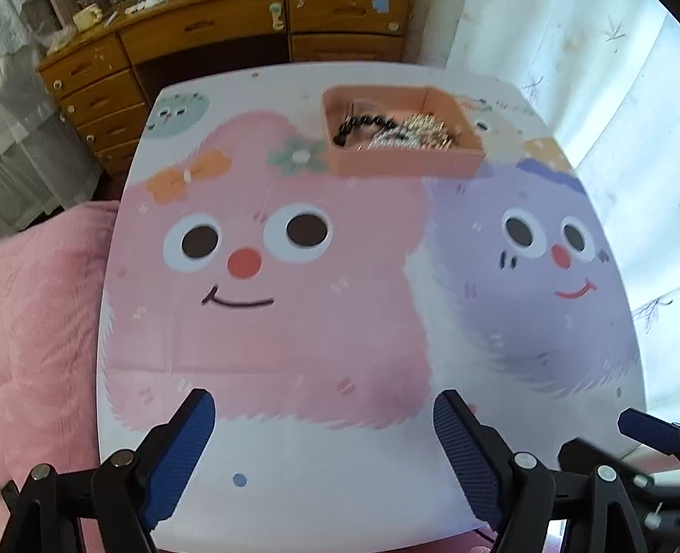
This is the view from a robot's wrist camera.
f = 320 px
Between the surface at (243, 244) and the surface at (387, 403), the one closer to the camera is the surface at (387, 403).
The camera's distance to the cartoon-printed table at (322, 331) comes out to 279 millimeters.
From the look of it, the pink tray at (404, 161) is 330 millimeters from the camera.
